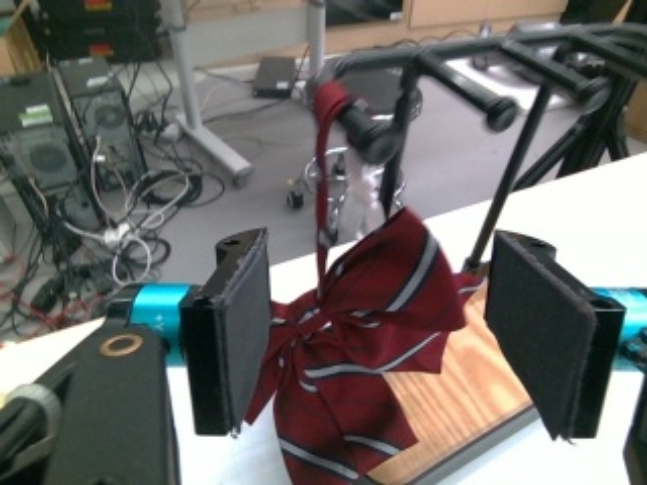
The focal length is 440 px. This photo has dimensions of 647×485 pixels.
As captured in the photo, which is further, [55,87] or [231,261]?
[55,87]

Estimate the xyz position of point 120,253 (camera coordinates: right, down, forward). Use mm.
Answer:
(-579, 32, 1269)

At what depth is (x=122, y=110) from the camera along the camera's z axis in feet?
4.520

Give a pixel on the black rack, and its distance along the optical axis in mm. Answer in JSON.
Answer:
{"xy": [538, 61], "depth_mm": 168}

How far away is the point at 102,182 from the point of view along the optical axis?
146.3cm

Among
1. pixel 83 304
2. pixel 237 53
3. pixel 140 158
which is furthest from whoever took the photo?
pixel 237 53

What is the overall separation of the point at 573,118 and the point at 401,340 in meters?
2.299

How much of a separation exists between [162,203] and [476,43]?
1423 mm

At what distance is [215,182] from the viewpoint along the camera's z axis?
1581 millimetres

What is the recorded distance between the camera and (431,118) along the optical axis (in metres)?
2.072

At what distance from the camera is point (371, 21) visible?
2.637 m

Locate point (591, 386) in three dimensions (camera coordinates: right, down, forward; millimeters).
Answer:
(44, 24, 70)

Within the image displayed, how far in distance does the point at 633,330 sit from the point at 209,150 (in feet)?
5.550

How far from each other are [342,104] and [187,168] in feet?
5.284

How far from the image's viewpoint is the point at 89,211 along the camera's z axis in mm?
1301

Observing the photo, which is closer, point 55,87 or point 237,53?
point 55,87

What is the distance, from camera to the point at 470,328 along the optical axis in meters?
0.296

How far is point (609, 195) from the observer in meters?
0.440
